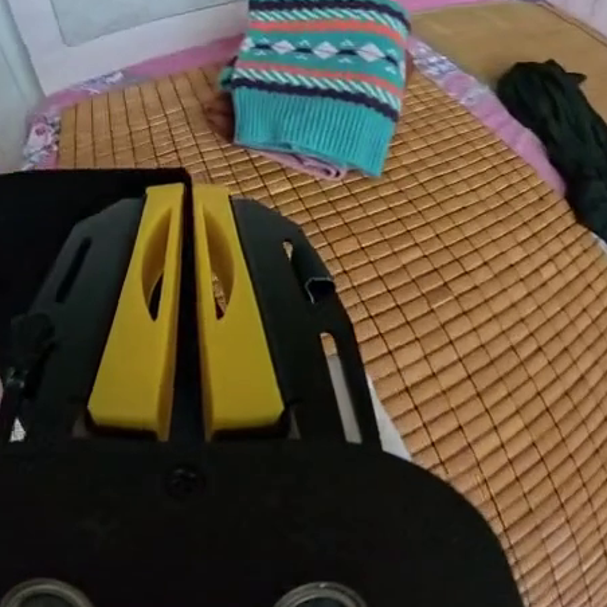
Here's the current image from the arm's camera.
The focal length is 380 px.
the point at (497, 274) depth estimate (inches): 17.8
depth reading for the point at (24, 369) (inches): 2.3
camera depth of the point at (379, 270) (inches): 17.4
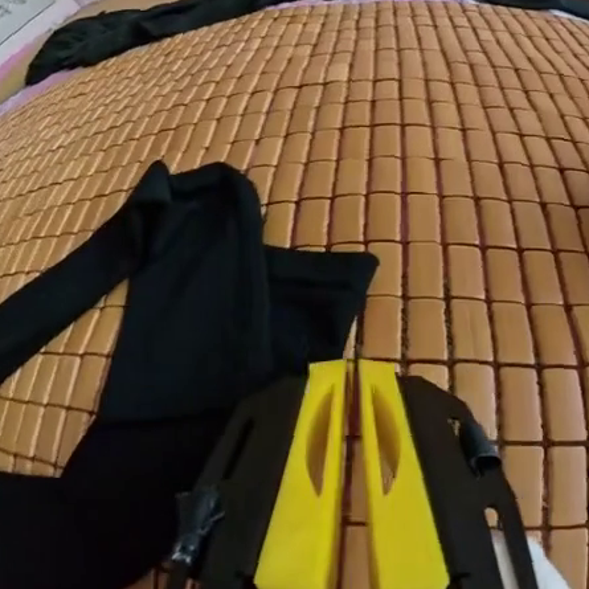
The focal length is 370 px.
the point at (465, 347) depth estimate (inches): 5.9
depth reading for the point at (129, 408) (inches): 7.1
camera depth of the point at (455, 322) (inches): 6.2
